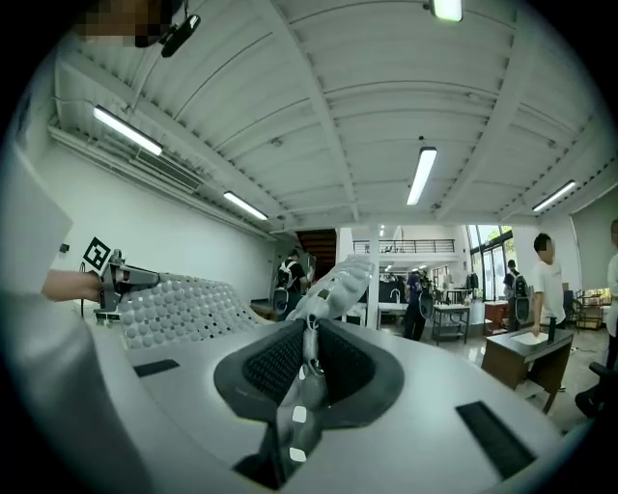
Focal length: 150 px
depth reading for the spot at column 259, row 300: 4.65 meters.
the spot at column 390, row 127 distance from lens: 1.24 meters.
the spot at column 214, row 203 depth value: 3.19 meters.
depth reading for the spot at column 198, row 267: 2.84 meters.
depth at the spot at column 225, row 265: 3.54 meters.
